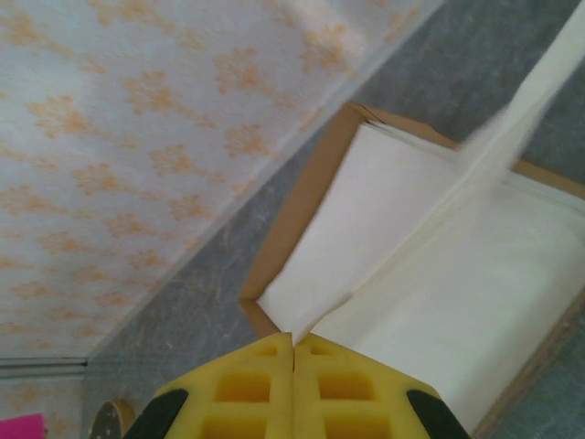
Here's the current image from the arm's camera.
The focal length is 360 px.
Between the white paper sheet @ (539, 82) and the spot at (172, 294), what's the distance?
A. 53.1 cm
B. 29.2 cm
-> A
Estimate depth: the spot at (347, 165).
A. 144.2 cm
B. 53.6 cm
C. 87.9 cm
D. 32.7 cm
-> D
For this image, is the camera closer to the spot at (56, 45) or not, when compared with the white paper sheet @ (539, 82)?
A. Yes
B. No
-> B
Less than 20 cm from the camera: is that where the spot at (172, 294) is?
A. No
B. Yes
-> A
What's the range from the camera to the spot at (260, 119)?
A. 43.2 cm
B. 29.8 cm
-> A
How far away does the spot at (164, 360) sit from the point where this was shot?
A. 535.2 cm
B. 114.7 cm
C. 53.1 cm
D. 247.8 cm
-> C
